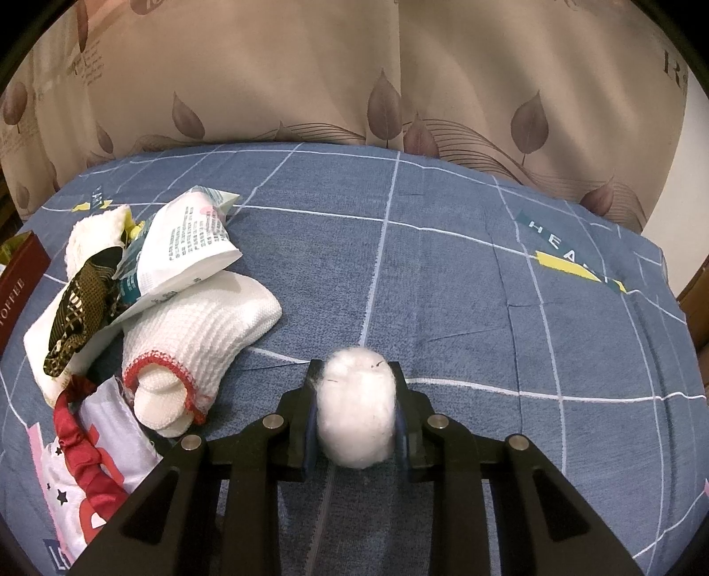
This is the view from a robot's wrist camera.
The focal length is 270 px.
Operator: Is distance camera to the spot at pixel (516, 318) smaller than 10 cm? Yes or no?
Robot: no
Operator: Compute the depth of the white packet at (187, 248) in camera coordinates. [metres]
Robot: 0.110 m
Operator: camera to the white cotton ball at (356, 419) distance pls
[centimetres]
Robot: 8.5 cm
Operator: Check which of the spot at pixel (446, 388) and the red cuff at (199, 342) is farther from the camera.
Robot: the spot at pixel (446, 388)
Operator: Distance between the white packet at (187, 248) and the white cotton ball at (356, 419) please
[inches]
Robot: 4.1 in
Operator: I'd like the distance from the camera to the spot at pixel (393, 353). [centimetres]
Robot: 13.3 cm
